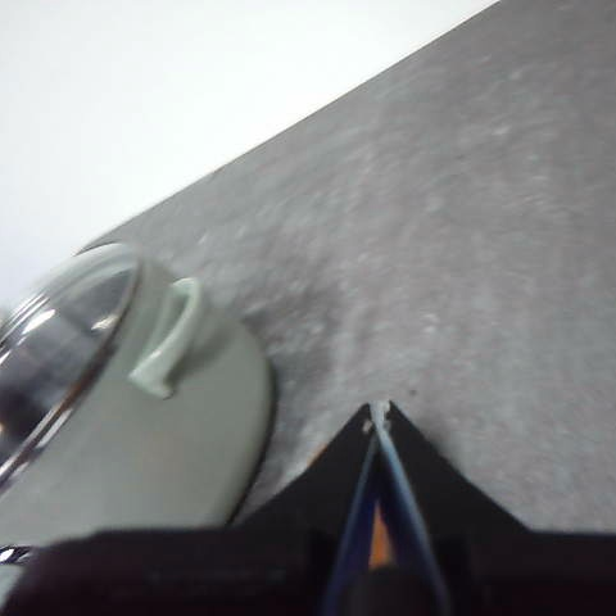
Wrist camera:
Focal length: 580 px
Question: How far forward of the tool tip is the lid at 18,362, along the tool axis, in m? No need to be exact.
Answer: Around 0.24 m.

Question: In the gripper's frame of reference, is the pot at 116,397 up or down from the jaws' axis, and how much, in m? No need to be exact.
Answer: Down by 0.08 m.

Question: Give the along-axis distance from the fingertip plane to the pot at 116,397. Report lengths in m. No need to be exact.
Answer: Around 0.15 m.

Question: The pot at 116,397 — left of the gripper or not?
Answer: Yes.

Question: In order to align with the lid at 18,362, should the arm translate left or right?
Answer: Left.

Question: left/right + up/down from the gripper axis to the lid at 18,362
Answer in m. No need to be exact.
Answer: Left by 0.24 m, down by 0.11 m.

